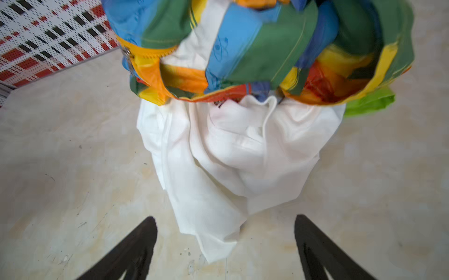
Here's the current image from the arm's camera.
pre-approach fingertip alignment for the white cloth located at <247, 148> (centimetres): right: 2.1, up: 1.3
jaw tips to the white cloth located at <247, 148> forward along the gripper's pointing direction (centimetres): 6.3
